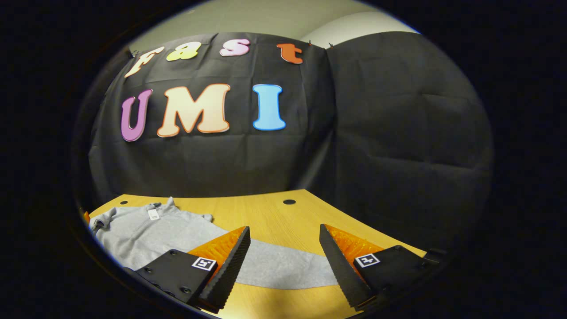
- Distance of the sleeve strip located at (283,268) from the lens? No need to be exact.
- 0.22 metres
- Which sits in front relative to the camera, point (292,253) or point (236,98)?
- Point (292,253)
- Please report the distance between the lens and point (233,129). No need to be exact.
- 0.66 metres
